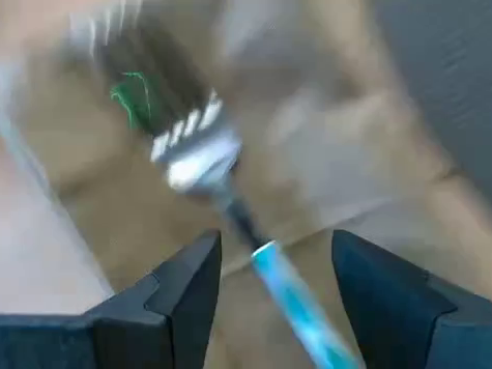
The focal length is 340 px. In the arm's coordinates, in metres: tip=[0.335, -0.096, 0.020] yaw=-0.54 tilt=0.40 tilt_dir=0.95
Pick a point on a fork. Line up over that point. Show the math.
Fork: at (196, 161)
Where the gripper would land: (270, 238)
Gap right in the image ≈ -0.028 m
Gap up in the image ≈ 0.030 m
Image right, in the arm's axes = (cos(yaw), sin(yaw)) = (cos(-0.54), sin(-0.54)) = (0.858, -0.514)
Image up, in the arm's axes = (-sin(yaw), cos(yaw)) = (0.514, 0.858)
Move = gap right * image right + gap up * image up = -0.028 * (0.858, -0.514) + 0.030 * (0.514, 0.858) = (-0.009, 0.040) m
Target = tip + move = (0.335, -0.096) + (-0.009, 0.040) = (0.326, -0.056) m
Length of the move = sqrt((-0.009)^2 + 0.040^2) = 0.041 m
Lined up already (within 0.02 m)? 0.041 >= 0.02, so no
